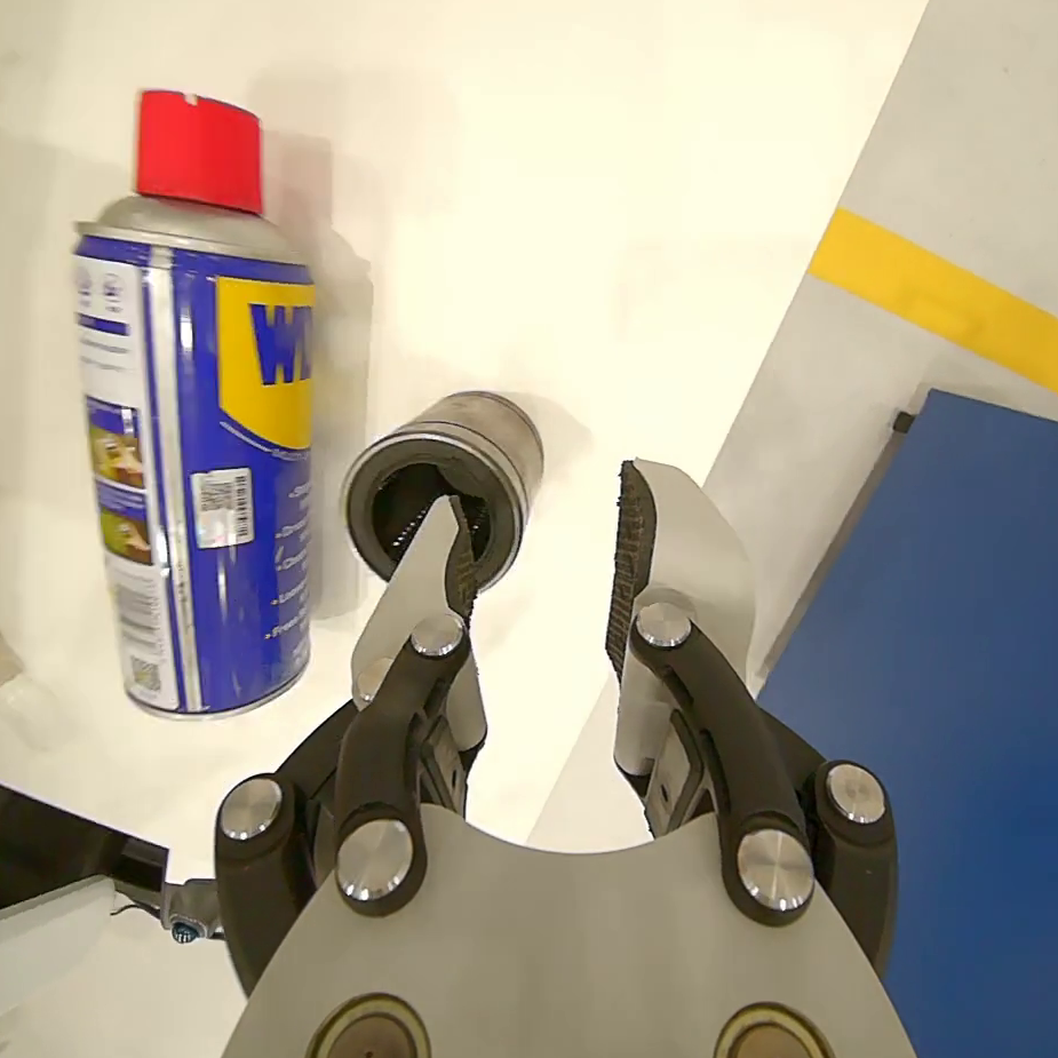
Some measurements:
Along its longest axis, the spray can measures 18.3 cm.
